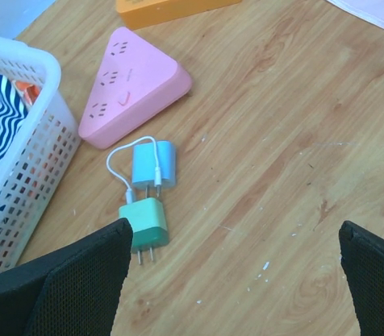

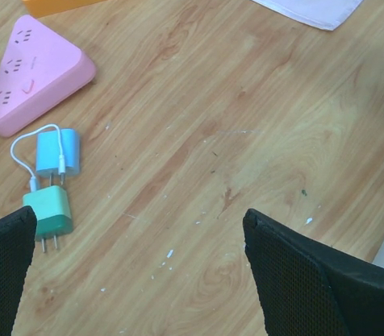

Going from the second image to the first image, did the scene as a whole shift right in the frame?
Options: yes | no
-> yes
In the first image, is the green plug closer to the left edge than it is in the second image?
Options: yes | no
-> no
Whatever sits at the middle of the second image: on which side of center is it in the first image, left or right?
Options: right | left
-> right
